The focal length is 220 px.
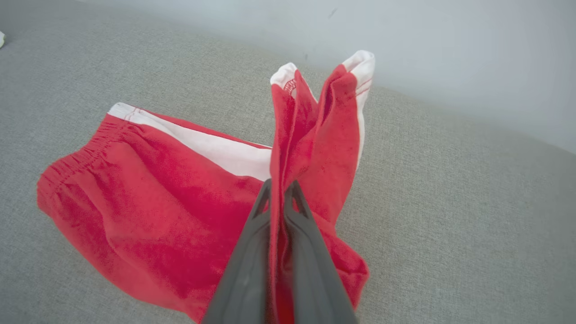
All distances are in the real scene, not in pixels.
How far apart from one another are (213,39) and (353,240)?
28.8cm

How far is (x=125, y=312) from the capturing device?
0.534ft

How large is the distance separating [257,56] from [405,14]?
9.13 inches

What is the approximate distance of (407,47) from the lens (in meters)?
0.350

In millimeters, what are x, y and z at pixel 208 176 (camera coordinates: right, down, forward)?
(-64, -3, 175)

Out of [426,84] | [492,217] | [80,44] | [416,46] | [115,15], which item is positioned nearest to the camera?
[492,217]

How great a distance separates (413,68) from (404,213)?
30.3 centimetres

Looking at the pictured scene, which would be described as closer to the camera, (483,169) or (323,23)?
(483,169)

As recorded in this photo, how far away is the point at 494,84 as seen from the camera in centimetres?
34.7

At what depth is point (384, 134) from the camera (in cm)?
23.7

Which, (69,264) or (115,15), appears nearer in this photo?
(69,264)

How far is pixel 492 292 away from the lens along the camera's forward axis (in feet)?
0.607

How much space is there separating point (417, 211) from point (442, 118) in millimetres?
132

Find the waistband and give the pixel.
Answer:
(77, 162)

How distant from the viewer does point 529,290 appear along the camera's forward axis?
18.9cm

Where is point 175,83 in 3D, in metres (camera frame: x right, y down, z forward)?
(-0.123, -0.104, 0.237)

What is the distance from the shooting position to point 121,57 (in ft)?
0.805

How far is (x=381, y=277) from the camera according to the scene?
0.597 ft
